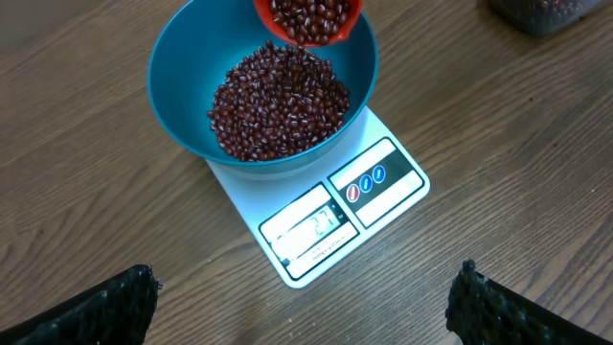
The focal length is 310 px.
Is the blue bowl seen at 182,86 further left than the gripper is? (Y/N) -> Y
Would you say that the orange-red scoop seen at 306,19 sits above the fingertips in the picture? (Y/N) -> Y
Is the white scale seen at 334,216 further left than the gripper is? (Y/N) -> N
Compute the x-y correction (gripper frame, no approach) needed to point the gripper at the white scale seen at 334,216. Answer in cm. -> 2.4 centimeters right and 7.7 centimeters down
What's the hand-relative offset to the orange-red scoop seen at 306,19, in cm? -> 0.0 centimeters right, 7.3 centimeters up and 13.3 centimeters forward
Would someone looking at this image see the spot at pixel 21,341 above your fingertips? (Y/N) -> N
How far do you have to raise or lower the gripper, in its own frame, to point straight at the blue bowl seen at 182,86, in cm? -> 2.4 centimeters up
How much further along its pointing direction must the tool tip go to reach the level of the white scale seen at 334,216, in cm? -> 15.1 centimeters
